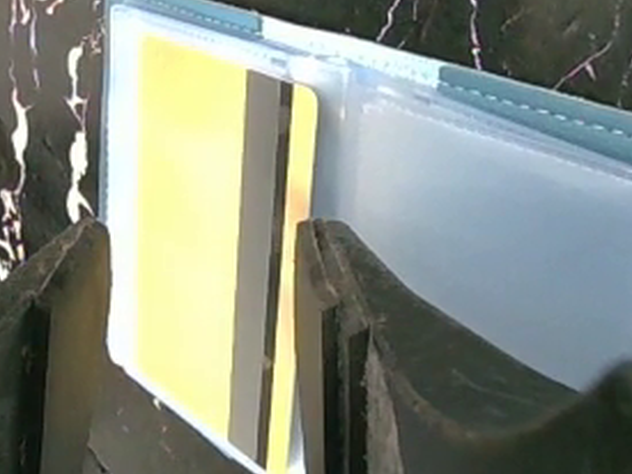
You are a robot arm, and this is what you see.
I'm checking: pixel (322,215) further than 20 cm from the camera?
No.
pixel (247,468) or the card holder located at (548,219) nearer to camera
The card holder located at (548,219).
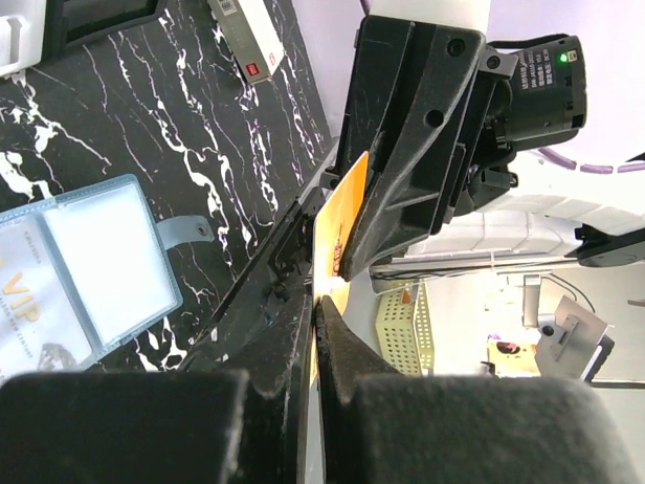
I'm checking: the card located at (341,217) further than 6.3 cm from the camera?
Yes.
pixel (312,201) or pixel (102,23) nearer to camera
Pixel (102,23).
